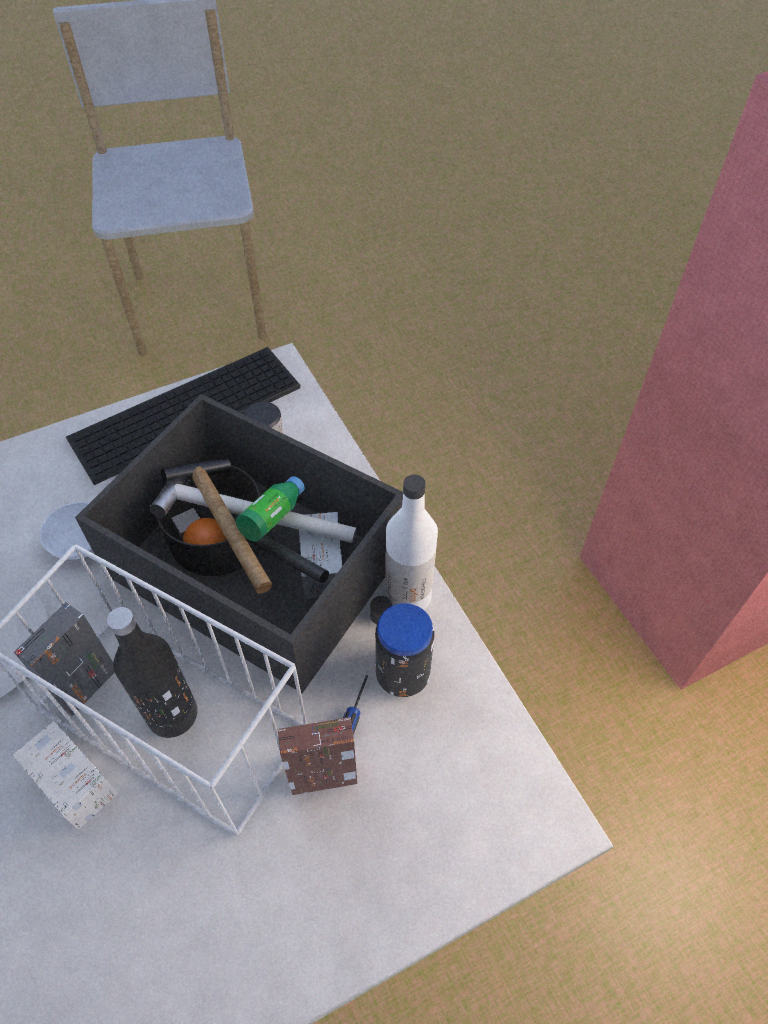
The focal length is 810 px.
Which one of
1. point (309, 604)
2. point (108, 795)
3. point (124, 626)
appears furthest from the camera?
point (309, 604)

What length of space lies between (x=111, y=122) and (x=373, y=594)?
290.6 centimetres

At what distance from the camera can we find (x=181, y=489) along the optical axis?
4.297 feet

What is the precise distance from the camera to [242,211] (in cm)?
225.5

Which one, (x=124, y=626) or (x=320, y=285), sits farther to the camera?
(x=320, y=285)

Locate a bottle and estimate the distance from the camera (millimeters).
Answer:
[411,548], 1168 millimeters

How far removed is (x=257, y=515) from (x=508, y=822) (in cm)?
56.6

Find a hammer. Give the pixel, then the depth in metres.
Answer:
[220, 513], 1.267 metres

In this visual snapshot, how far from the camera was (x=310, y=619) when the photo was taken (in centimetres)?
112.8

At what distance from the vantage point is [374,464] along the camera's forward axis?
2.324 meters

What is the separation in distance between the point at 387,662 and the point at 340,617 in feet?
0.414

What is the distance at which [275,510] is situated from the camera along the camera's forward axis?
4.066 ft

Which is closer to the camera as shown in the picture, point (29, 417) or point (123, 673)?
point (123, 673)

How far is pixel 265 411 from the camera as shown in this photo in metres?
1.417

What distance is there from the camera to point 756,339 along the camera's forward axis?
51.47 inches

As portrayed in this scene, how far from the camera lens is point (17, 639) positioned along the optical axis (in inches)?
50.85

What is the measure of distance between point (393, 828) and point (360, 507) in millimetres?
496

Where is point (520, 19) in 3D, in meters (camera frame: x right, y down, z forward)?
(0.658, -2.374, 3.928)

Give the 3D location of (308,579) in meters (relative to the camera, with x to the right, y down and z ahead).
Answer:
(-0.119, 0.107, 1.286)
